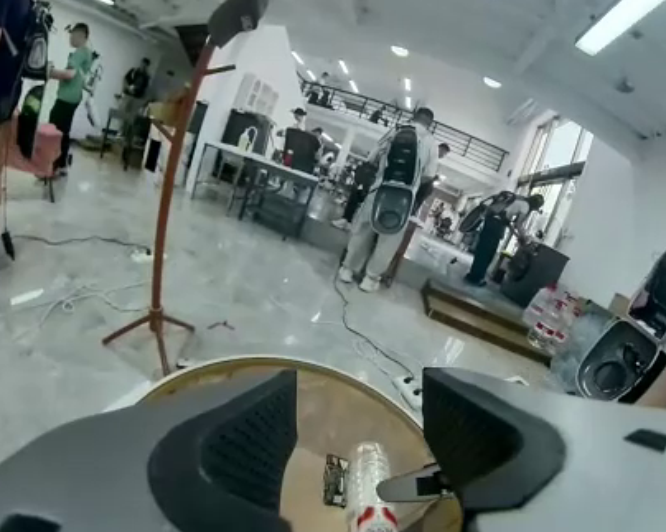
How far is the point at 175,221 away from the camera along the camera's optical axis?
7.085ft

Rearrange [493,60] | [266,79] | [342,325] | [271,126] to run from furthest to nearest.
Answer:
[266,79]
[271,126]
[493,60]
[342,325]

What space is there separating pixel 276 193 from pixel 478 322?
106.87 inches

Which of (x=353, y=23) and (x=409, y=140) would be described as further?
(x=353, y=23)

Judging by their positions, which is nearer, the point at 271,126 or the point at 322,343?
the point at 322,343

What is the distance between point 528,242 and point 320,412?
3.531m

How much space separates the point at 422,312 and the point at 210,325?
6.020 feet

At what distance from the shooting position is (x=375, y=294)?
7.583 feet

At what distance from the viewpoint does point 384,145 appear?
1942 millimetres

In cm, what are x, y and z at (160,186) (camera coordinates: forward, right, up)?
(292.2, -233.7, 101.6)

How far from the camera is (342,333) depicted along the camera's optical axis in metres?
1.543

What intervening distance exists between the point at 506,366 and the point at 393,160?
1973mm

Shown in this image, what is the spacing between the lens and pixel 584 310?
166.7 centimetres

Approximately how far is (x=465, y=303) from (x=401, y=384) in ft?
4.994

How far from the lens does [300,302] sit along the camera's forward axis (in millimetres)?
1725

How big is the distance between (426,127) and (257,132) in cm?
237.7

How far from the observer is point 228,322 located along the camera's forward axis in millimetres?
1268

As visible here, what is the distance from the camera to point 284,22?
2375 mm

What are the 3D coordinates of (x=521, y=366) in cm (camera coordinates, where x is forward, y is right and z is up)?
(178.1, 164.9, -93.7)

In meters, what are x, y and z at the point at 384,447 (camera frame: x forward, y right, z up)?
(0.513, 0.113, -0.432)

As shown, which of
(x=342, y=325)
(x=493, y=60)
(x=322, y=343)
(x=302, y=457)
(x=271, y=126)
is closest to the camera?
(x=302, y=457)

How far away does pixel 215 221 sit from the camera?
254.4 centimetres

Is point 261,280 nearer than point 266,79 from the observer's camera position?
Yes
